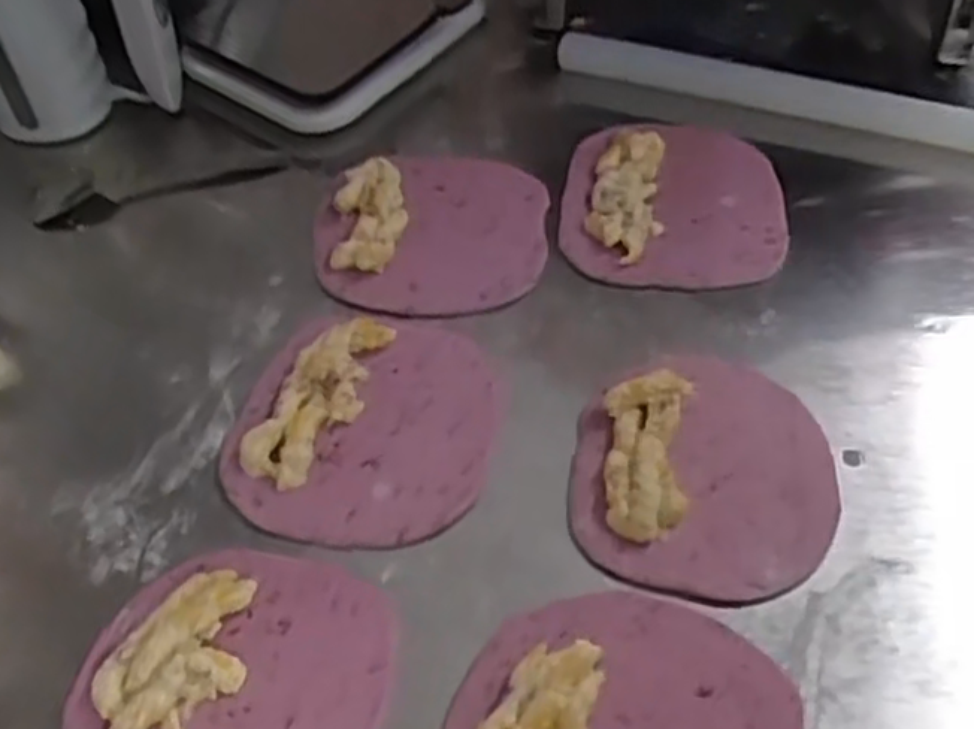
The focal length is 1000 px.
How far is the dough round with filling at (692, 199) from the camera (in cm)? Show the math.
Edge pixels: (560, 206), (785, 206)
Real size ≈ 14.1 cm
Size in pixels = 785 − 560 = 225 px
Depth = focal length × real size ÷ size in pixels = 1000 × 14.1 ÷ 225 = 62.7 cm
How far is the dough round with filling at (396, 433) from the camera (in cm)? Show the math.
Edge pixels: (229, 433), (496, 431)
Real size ≈ 14.0 cm
Size in pixels = √((496 − 229)² + (433 − 431)²) = 267 px
Depth = focal length × real size ÷ size in pixels = 1000 × 14.0 ÷ 267 = 52.4 cm
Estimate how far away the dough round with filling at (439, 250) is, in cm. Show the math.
Edge pixels: (313, 238), (547, 239)
Real size ≈ 14.3 cm
Size in pixels = √((547 − 313)² + (239 − 238)²) = 234 px
Depth = focal length × real size ÷ size in pixels = 1000 × 14.3 ÷ 234 = 61.1 cm
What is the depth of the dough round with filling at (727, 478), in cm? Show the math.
Edge pixels: (568, 480), (837, 480)
Real size ≈ 13.5 cm
Size in pixels = 837 − 568 = 269 px
Depth = focal length × real size ÷ size in pixels = 1000 × 13.5 ÷ 269 = 50.2 cm
